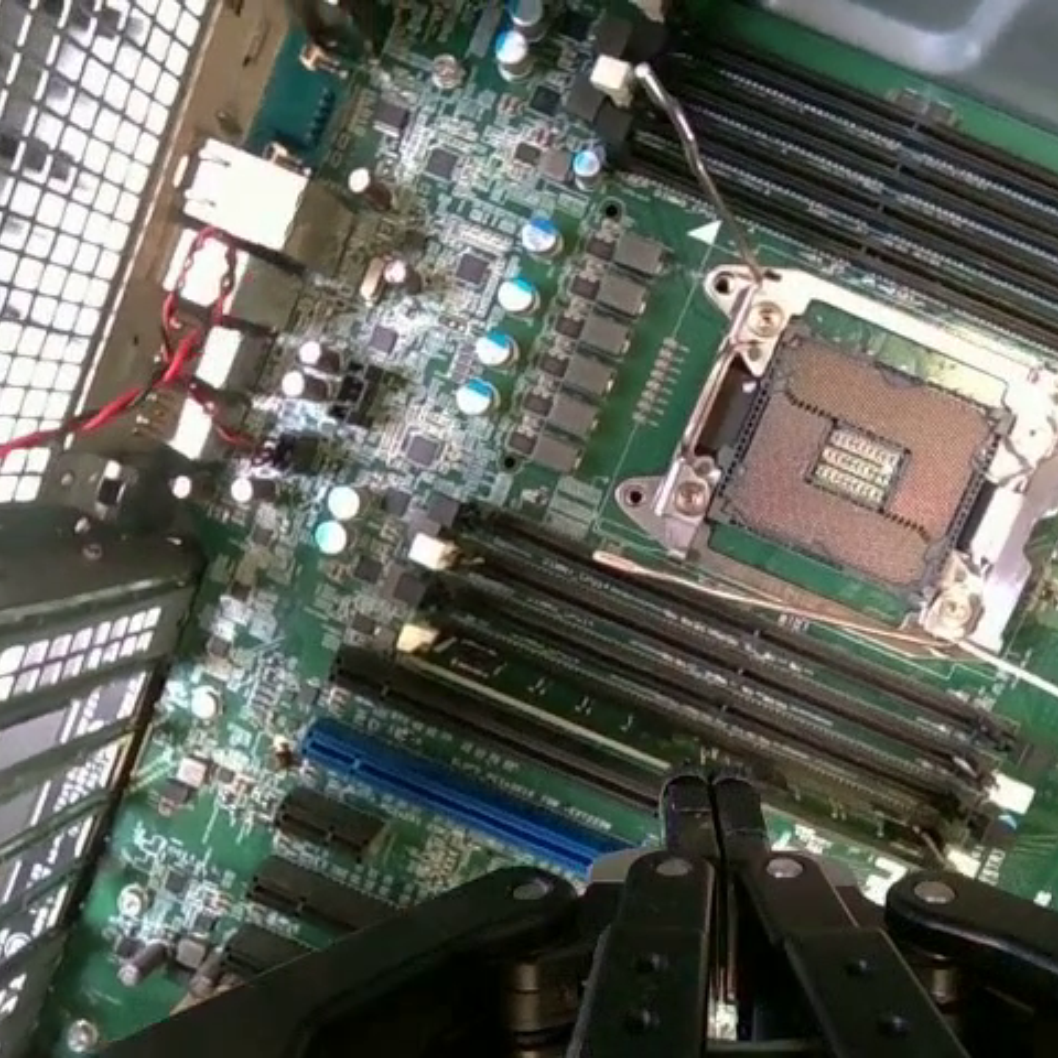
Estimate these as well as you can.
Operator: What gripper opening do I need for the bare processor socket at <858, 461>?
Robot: About 5.7 cm.
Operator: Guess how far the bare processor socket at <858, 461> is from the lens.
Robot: About 21.2 cm.
